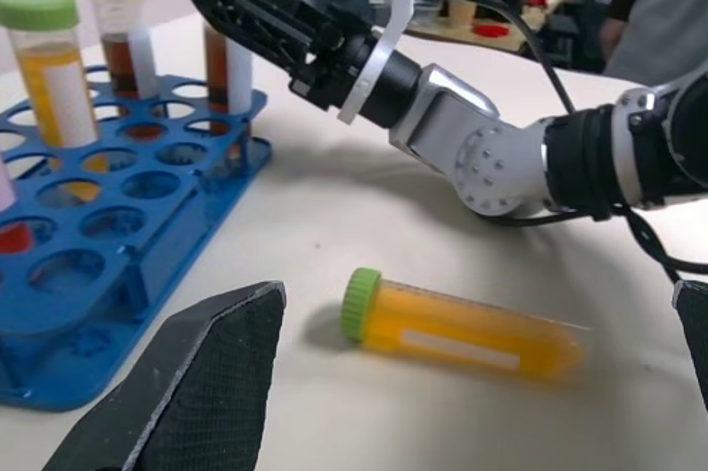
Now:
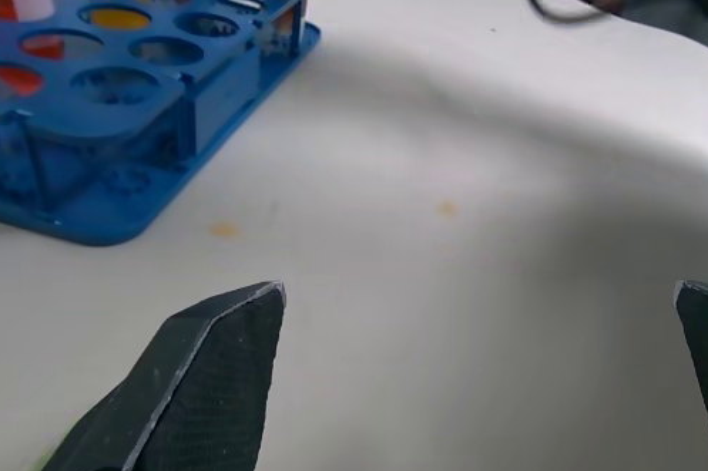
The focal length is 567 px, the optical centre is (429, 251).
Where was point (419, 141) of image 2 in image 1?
[360, 250]
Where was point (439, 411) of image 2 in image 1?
out of view
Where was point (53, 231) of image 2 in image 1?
[24, 403]
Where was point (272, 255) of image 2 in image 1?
hidden
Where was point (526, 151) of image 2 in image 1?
[463, 243]
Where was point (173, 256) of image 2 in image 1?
hidden
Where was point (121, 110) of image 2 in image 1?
[70, 296]
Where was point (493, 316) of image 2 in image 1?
[418, 431]
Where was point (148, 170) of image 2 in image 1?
[108, 327]
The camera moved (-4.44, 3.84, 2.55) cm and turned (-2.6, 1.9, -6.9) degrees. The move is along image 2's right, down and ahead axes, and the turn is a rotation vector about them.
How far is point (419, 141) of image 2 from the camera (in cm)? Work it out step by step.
Match in image 1: (360, 250)
Lens distortion: small
With the camera's turn undone = (360, 250) rotated by (2.6, -1.9, 6.9) degrees = (343, 215)
Shift in x = 343 - 419 = -76 px
Pixels from centre = 343 - 429 = -86 px
Depth = (focal length × move right - pixels from centre × move ahead) / shift = (567 × (-4.44) - (-86) × 2.55) / (-76) = (-2517.48 - (-219.3)) / (-76) = -2298.18 / (-76) = 30.2 cm
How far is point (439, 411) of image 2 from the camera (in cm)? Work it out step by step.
Match in image 1: out of view, so can't triangulate
Depth ≈ 17.4 cm
